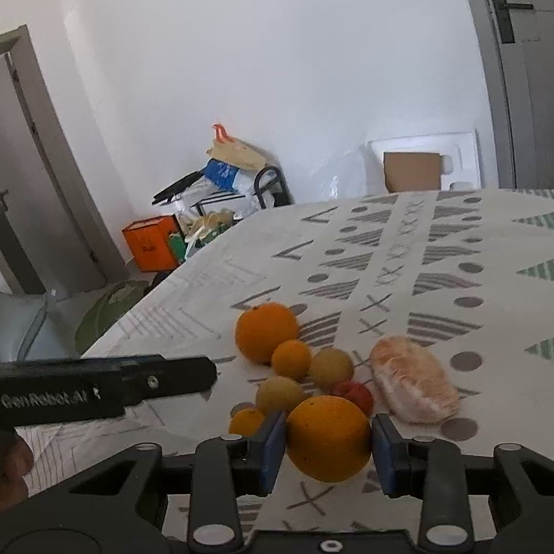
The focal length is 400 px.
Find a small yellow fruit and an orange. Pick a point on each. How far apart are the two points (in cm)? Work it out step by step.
Small yellow fruit: pixel (280, 393), depth ~ 21.1 cm
Orange: pixel (327, 429), depth ~ 12.7 cm
Gap in the image plane ~ 2.6 cm
Depth gap = 21.1 - 12.7 = 8.4 cm
Distance = sqrt(gap in the image plane**2 + depth gap**2) = sqrt(2.6**2 + 8.4**2) = 8.8 cm
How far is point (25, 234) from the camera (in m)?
2.341
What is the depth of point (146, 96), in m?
1.783
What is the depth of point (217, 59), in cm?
153.3
